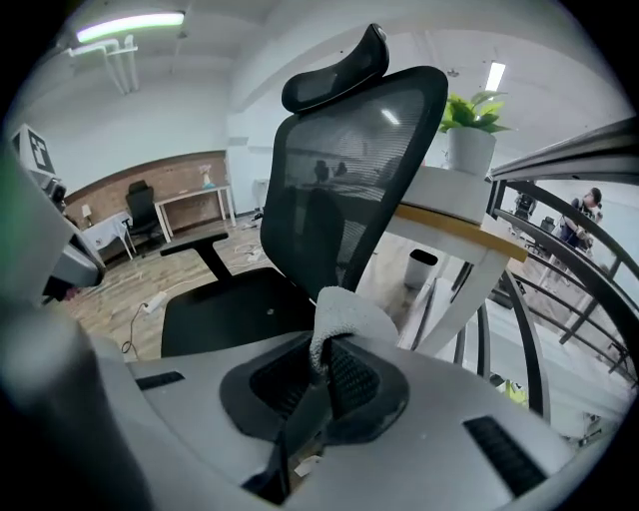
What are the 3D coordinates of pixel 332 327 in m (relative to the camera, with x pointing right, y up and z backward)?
(0.008, -0.046, -0.094)

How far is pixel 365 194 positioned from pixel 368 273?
120.6 cm

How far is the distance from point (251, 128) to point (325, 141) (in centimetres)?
348.6

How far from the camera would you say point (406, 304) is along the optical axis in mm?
1006

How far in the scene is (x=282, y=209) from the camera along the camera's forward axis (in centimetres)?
41.7

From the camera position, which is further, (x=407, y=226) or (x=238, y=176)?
(x=238, y=176)

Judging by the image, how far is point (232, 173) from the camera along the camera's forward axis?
2502 millimetres

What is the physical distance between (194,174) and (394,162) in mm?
3419

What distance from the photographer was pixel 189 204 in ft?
7.340

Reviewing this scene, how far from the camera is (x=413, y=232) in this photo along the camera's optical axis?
0.970ft

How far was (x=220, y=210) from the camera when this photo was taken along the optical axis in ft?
8.980

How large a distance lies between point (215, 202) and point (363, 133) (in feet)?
11.100

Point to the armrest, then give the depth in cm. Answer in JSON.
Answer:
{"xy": [195, 246], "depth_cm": 42.4}

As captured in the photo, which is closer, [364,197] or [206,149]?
[364,197]

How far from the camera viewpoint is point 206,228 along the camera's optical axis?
7.940ft

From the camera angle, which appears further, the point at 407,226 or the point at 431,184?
the point at 407,226

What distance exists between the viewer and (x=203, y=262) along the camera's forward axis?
144.8cm

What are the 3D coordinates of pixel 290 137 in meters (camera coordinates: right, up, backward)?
(-0.091, 0.364, -0.380)
